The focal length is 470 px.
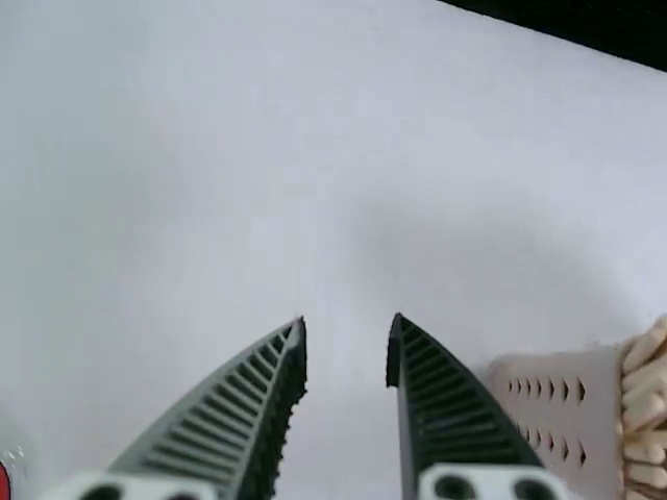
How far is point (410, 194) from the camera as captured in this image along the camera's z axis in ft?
1.203

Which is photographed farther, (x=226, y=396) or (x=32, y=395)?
(x=32, y=395)

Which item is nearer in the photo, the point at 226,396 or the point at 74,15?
the point at 226,396

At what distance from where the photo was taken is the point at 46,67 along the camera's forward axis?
1.329 ft

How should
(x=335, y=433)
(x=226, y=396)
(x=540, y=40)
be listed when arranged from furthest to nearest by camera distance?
(x=540, y=40), (x=335, y=433), (x=226, y=396)

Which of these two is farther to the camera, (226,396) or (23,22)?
(23,22)

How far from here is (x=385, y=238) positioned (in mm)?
357

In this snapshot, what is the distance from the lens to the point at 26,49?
1.350 ft

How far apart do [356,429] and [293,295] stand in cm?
10.3

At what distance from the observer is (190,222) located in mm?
363

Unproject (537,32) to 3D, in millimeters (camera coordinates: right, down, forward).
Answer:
(177, -189, 409)

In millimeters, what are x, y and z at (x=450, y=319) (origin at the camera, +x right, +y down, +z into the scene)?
(85, 49, 338)

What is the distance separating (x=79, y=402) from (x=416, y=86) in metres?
0.350

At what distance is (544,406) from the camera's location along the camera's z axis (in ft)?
0.782

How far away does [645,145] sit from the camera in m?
0.375

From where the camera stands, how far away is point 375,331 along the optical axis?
337mm

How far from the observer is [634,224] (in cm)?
35.5

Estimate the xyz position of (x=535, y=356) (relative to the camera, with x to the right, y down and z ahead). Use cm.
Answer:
(13.4, 7.0, 31.4)

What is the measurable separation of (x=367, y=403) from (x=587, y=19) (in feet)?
1.234

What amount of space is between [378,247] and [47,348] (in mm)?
249

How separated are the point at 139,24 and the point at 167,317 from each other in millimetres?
264

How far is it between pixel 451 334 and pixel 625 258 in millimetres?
142

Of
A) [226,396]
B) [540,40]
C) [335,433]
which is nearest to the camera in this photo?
[226,396]
